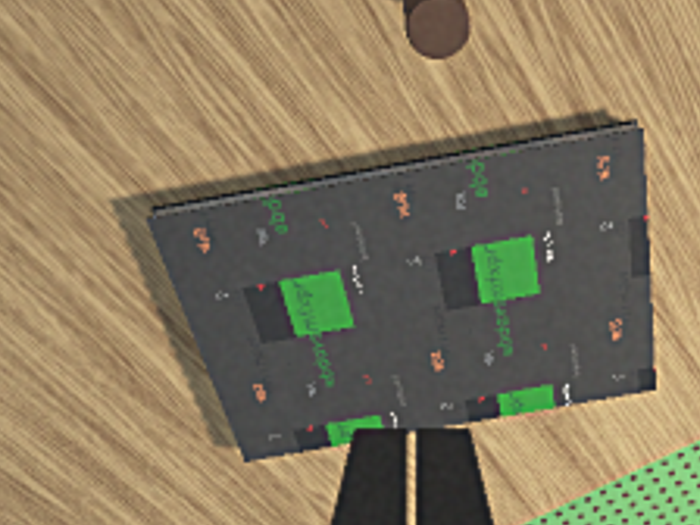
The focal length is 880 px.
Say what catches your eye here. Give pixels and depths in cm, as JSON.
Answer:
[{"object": "cylinder", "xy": [432, 7], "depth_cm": 31.1}, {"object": "book", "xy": [420, 289], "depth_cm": 43.5}]

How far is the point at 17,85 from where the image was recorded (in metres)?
0.399

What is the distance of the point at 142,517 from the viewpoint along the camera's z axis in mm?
538

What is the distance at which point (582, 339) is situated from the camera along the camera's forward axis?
449mm

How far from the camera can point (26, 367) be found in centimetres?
48.0

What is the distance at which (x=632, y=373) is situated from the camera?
460mm

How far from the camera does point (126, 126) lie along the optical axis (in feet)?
1.336
